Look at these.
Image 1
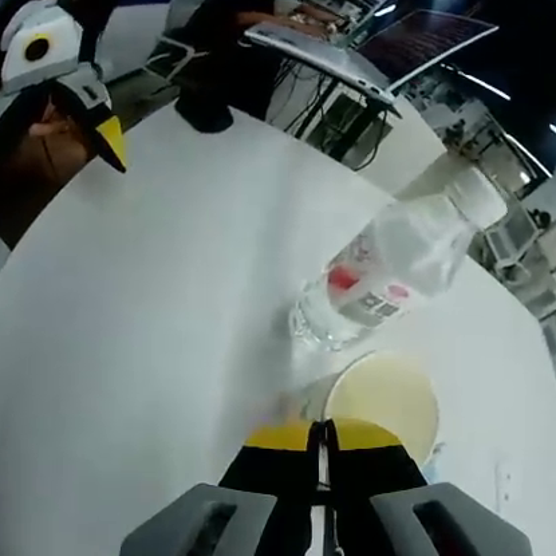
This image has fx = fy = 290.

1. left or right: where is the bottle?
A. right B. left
A
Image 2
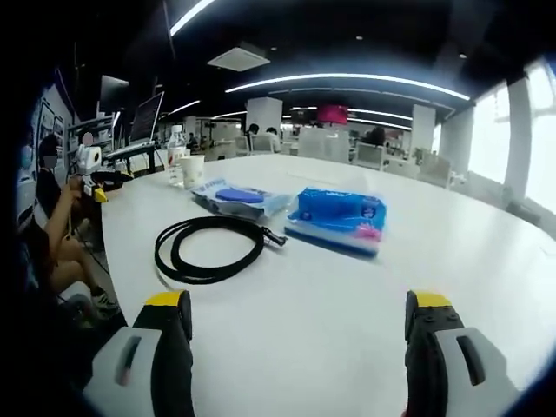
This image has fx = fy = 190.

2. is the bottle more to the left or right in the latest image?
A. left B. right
A
